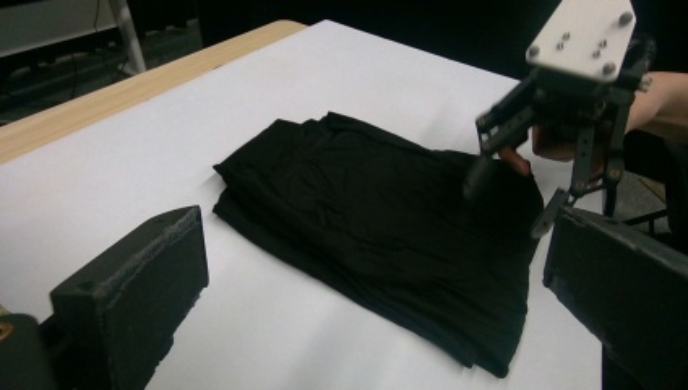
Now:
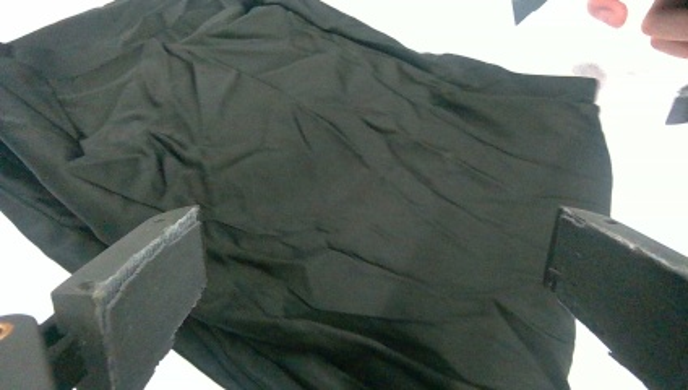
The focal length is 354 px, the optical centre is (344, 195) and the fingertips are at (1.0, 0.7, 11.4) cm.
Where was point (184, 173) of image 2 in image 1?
[336, 216]
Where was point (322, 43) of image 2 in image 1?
[381, 150]
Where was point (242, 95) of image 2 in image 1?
[351, 179]
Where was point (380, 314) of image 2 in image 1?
[434, 274]
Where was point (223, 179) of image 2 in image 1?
[353, 219]
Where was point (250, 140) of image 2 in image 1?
[361, 201]
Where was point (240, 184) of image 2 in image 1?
[361, 220]
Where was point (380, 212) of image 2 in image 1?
[424, 231]
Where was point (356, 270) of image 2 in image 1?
[419, 256]
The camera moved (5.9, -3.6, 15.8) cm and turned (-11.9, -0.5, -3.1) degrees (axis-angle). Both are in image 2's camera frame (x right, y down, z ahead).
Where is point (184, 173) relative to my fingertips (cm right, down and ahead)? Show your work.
In image 1: (336, 216)
Lens distortion: small
With the camera's turn undone = (336, 216) rotated by (11.9, 0.5, 3.1) degrees = (340, 142)
Disparity in x = 340 − 184 = 156 px
Pixels from centre = 340 − 344 = -4 px
Depth = (focal length × move right − pixels from centre × move ahead) ÷ disparity = (354 × 5.9 − (-4) × 15.8) ÷ 156 = (2088.6 − (-63.2)) ÷ 156 = 2151.8 ÷ 156 = 13.8 cm
Right of the camera = (x − centre x) × depth ÷ focal length = (184 − 344) × 13.8 ÷ 354 = -6.2 cm
Down from the camera = (y − centre y) × depth ÷ focal length = (173 − 195) × 13.8 ÷ 354 = -0.9 cm
Offset = (right, down, depth) − fingertips = (-6.2, -0.9, 13.8) − (1.0, 0.7, 11.4) = (-7.2, -1.6, 2.4) cm
Would closing now pinch that exact spot? no
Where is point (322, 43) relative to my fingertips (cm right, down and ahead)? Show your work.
In image 1: (381, 150)
Lens distortion: small
With the camera's turn undone = (381, 150) rotated by (11.9, 0.5, 3.1) degrees = (391, 74)
Disparity in x = 391 − 322 = 69 px
Pixels from centre = 391 − 344 = 47 px
Depth = (focal length × move right − pixels from centre × move ahead) ÷ disparity = (354 × 5.9 − 47 × 15.8) ÷ 69 = (2088.6 − 742.6) ÷ 69 = 1346 ÷ 69 = 19.5 cm
Right of the camera = (x − centre x) × depth ÷ focal length = (322 − 344) × 19.5 ÷ 354 = -1.2 cm
Down from the camera = (y − centre y) × depth ÷ focal length = (43 − 195) × 19.5 ÷ 354 = -8.4 cm
Offset = (right, down, depth) − fingertips = (-1.2, -8.4, 19.5) − (1.0, 0.7, 11.4) = (-2.2, -9.1, 8.1) cm
Would closing now pinch that exact spot? no
